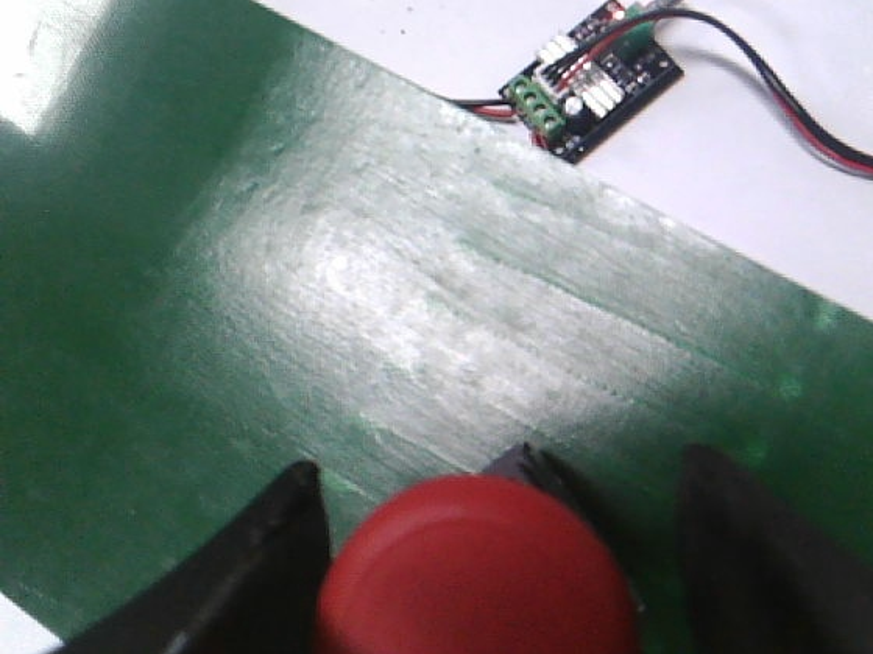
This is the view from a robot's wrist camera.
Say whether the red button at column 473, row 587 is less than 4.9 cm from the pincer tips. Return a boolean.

true

